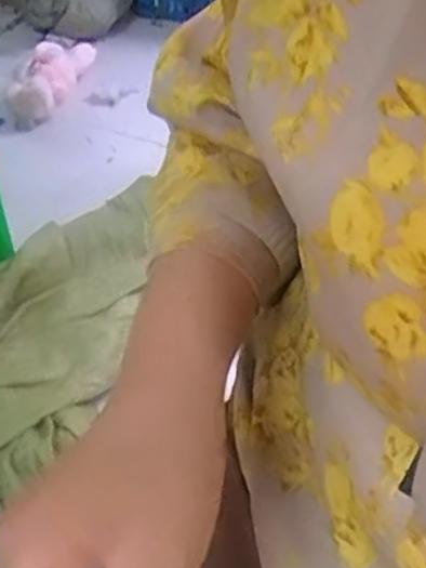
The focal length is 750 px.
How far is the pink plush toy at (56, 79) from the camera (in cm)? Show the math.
Endpoints: (82, 42), (17, 128)
Real span ≈ 20.6 cm
Apparent span = √((82 − 17)² + (128 − 42)²) = 108 px
Distance from the camera = focal length × real span ÷ apparent span = 750 × 20.6 ÷ 108 = 143.1 cm
